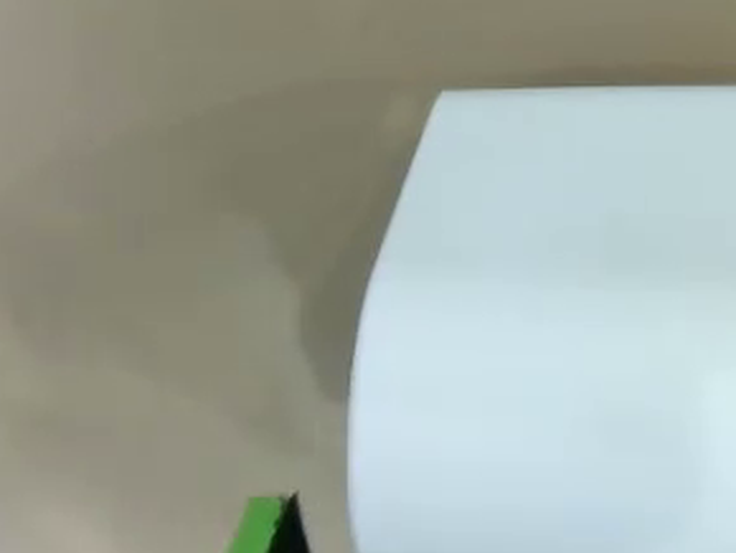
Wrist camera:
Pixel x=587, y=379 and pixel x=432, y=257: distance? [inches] 0.7 inches.
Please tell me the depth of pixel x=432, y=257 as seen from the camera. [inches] 3.2 inches.
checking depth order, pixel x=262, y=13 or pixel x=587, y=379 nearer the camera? Pixel x=587, y=379.
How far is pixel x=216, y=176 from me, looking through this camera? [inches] 5.7 inches.
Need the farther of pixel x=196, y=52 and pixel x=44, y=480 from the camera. Pixel x=44, y=480.
